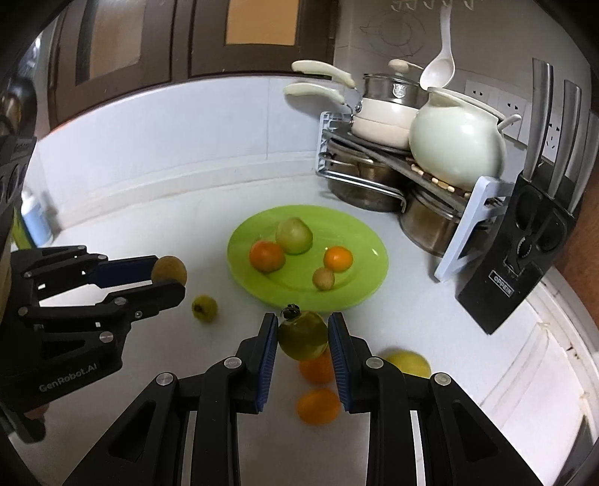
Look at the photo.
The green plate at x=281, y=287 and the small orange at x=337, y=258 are 77 millimeters apart.
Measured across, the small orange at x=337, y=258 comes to 37 millimeters.
